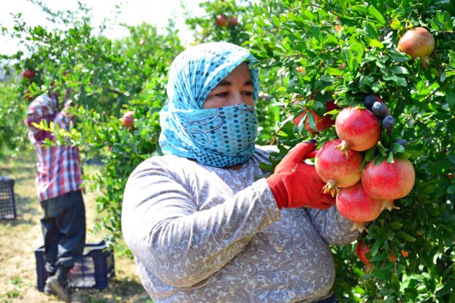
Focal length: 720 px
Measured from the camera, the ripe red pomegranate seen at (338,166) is 1473 mm away.
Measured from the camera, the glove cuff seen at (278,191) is 1629 mm away.
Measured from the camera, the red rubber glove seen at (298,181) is 1623 mm away.
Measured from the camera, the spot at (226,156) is 1901 mm away.
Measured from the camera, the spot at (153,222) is 1637 mm away.
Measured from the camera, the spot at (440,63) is 1556 mm away.
